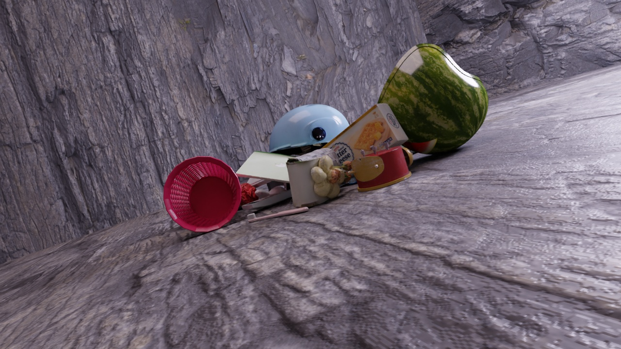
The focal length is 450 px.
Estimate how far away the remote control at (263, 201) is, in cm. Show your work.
Opposite edges: (242, 209), (291, 192)
Actual size across the line of sight ≈ 13.7 cm
Apparent size = sqrt((291 - 242)^2 + (209 - 192)^2) = 52 px
Distance = focal length * actual size / apparent size = 450 * 13.7 / 52 = 118.6 cm
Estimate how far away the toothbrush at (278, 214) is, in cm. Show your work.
Opposite edges: (247, 219), (307, 207)
Actual size across the line of sight ≈ 13.2 cm
Apparent size = sqrt((307 - 247)^2 + (219 - 207)^2) = 61 px
Distance = focal length * actual size / apparent size = 450 * 13.2 / 61 = 97.4 cm
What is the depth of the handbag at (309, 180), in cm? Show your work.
Opposite edges: (290, 189), (344, 174)
Actual size across the line of sight ≈ 12.6 cm
Apparent size = sqrt((344 - 290)^2 + (189 - 174)^2) = 56 px
Distance = focal length * actual size / apparent size = 450 * 12.6 / 56 = 101.2 cm
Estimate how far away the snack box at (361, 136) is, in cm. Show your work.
Opposite edges: (338, 161), (396, 117)
Actual size across the line of sight ≈ 17.4 cm
Apparent size = sqrt((396 - 338)^2 + (161 - 117)^2) = 73 px
Distance = focal length * actual size / apparent size = 450 * 17.4 / 73 = 107.3 cm
